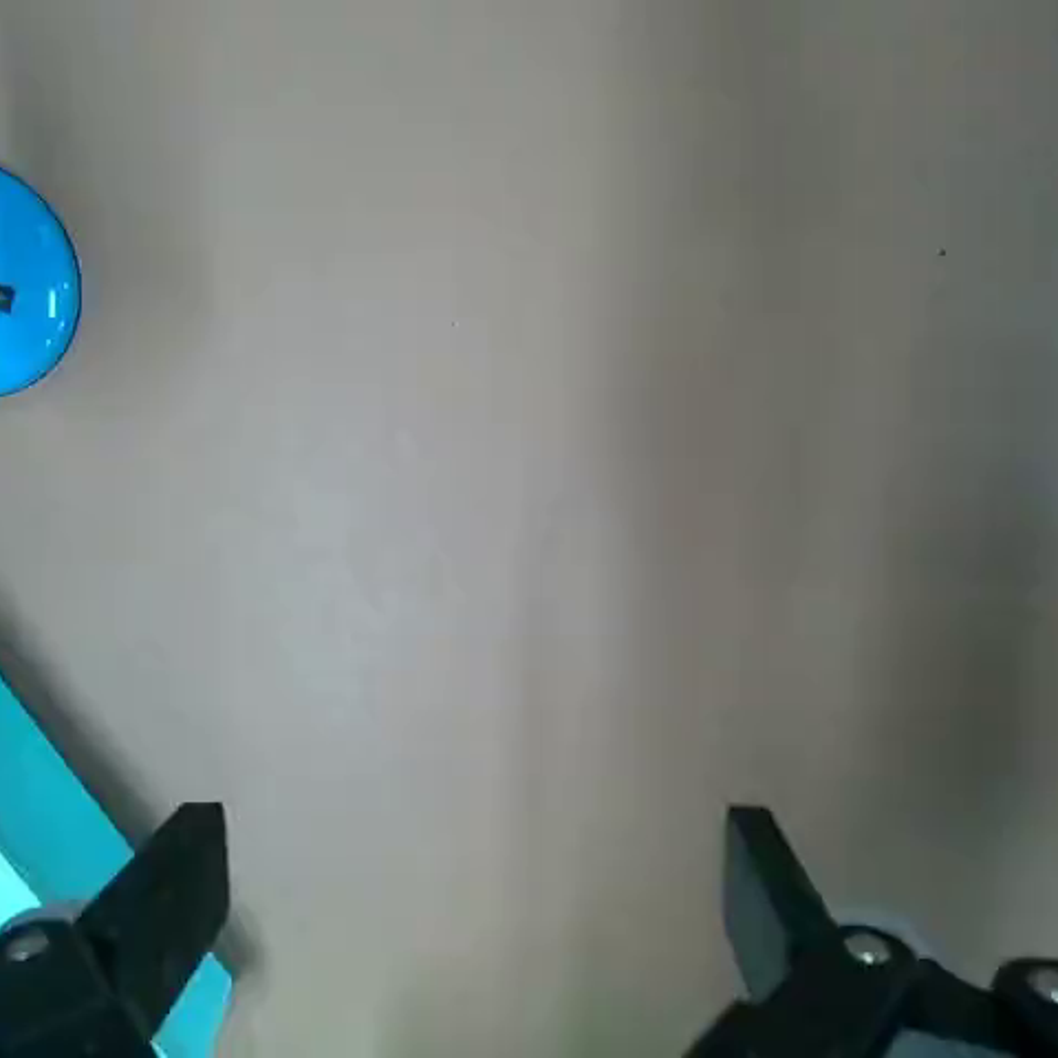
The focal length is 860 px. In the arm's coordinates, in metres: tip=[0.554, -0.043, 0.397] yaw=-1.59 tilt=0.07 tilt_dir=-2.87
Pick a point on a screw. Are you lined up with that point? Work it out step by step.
Screw: pixel (1048, 981)
Spot straight below the gripper: (511, 501)
Error right in the picture: about 0.064 m
Error up in the picture: about 0.016 m (measured in the arm's xy plane; from this camera angle, the point appears below the landing spot)
Picture right, in the arm's axes = (cos(yaw), sin(yaw)) = (cos(-1.59), sin(-1.59)) = (-0.019, -1.000)
Picture up, in the arm's axes = (-sin(yaw), cos(yaw)) = (1.000, -0.019)
Move = error right * picture right + error up * picture up = 0.064 * (-0.019, -1.000) + 0.016 * (1.000, -0.019) = (0.015, -0.064) m
Target = tip + move = (0.554, -0.043) + (0.015, -0.064) = (0.569, -0.107) m
Distance to move = sqrt(0.015^2 + (-0.064)^2) = 0.066 m
Lined up (within 0.02 m)? 0.066 >= 0.02, so no
